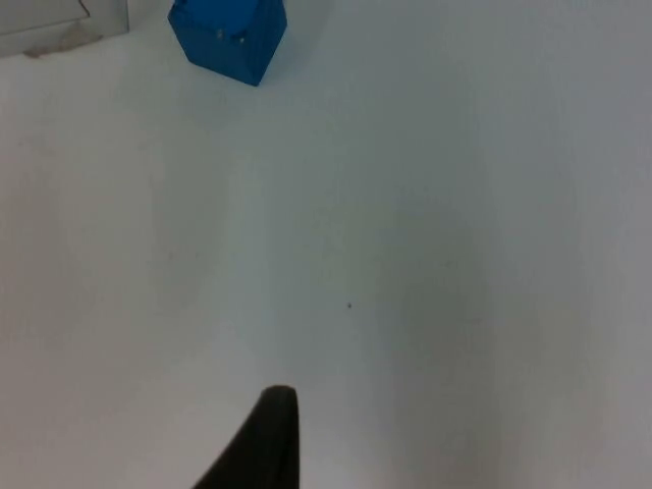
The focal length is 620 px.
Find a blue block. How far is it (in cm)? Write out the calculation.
Pixel: (229, 38)
Edges: (180, 42), (278, 42)
Apparent span = 278 - 180 = 98 px
Real span ≈ 6.0 cm
Distance from the camera = focal length * real span / apparent span = 620 * 6.0 / 98 = 38.0 cm
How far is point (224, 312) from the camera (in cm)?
36.2
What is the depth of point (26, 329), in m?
0.37
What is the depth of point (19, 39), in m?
0.40
